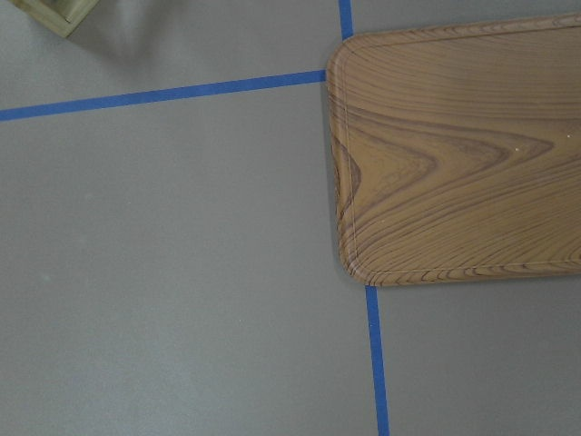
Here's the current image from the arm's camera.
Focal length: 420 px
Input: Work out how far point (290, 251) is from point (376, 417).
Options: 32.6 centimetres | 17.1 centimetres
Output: 17.1 centimetres
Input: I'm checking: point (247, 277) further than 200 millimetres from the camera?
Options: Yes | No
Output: Yes
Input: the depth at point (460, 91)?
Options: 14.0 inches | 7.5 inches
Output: 14.0 inches
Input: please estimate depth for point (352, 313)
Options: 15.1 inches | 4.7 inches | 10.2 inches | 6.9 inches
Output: 15.1 inches
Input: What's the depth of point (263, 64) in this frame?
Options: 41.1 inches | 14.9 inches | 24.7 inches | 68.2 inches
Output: 14.9 inches
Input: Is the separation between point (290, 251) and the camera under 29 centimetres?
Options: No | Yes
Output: No
